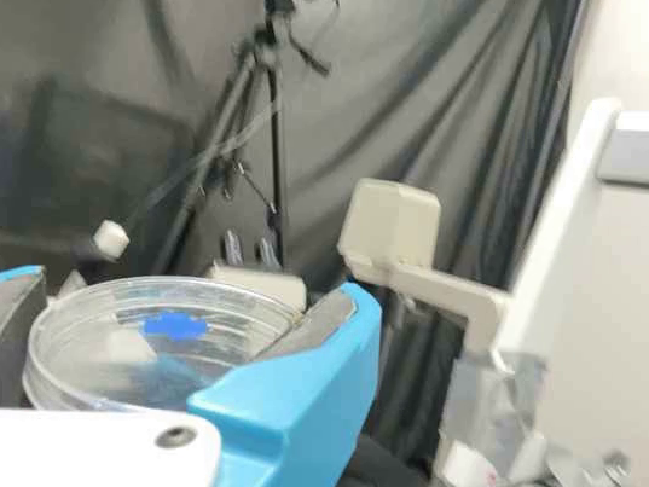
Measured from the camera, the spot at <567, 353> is 109 cm away.
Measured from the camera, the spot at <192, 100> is 87 cm away.
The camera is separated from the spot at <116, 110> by 82 cm.
